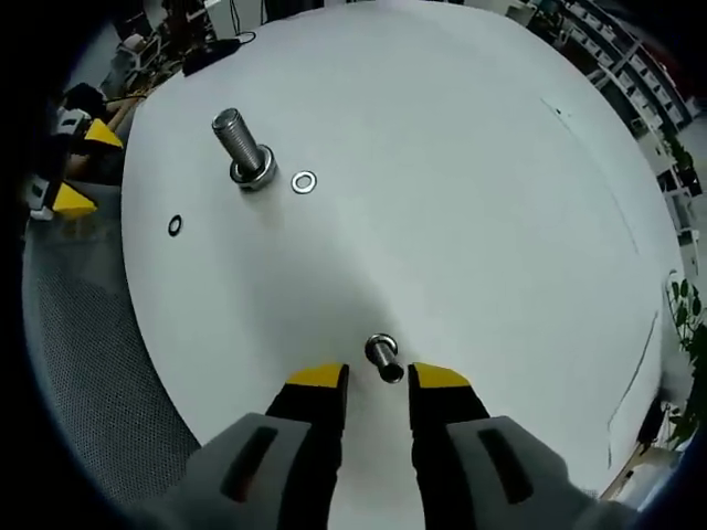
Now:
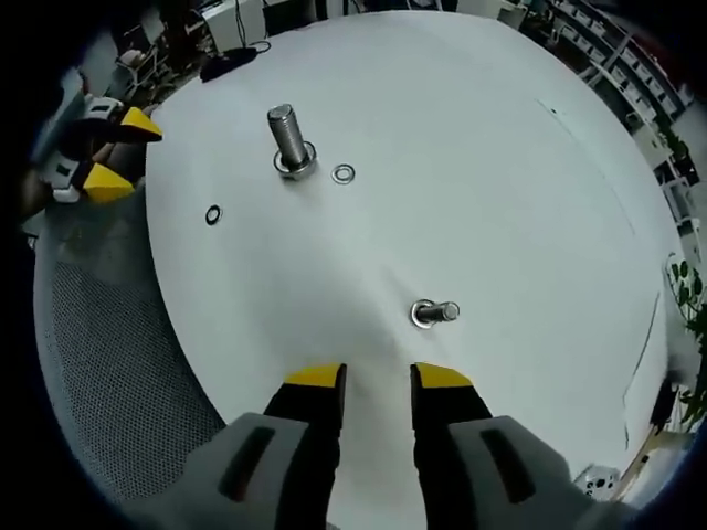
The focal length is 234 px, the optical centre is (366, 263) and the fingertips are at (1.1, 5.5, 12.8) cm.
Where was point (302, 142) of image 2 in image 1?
[256, 148]
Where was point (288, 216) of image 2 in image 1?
[244, 231]
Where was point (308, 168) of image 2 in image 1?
[265, 176]
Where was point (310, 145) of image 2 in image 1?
[268, 150]
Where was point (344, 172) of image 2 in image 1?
[305, 180]
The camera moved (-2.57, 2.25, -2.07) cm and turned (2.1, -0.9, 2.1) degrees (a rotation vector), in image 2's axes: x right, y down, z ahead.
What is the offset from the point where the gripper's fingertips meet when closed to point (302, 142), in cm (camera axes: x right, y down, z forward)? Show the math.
In image 1: (256, 148)
Lens distortion: too large to triangulate
Depth by eye ≈ 15.6 cm
Right of the camera ≈ -4.9 cm
Down from the camera ≈ -9.2 cm
Offset = (right, down, depth) − fingertips = (-4.9, -9.2, 15.6) − (1.1, 5.5, 12.8) = (-6.0, -14.7, 2.8) cm
Between the fingers? no
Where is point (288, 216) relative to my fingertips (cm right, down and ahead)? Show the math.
In image 1: (244, 231)
Lens distortion: too large to triangulate
Depth by eye ≈ 17.7 cm
Right of the camera ≈ -6.2 cm
Down from the camera ≈ -3.8 cm
Offset = (right, down, depth) − fingertips = (-6.2, -3.8, 17.7) − (1.1, 5.5, 12.8) = (-7.3, -9.3, 4.9) cm
Between the fingers? no
